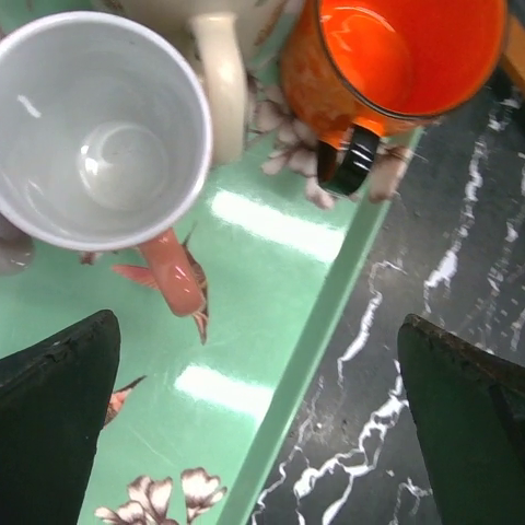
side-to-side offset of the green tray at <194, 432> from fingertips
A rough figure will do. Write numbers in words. Left by four centimetres.
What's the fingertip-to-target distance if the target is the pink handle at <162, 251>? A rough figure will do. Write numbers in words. Six centimetres.
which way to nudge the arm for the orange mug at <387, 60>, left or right Right.
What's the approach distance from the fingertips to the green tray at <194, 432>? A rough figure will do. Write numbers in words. Two centimetres.
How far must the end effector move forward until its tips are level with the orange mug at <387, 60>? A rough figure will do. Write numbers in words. Nineteen centimetres.
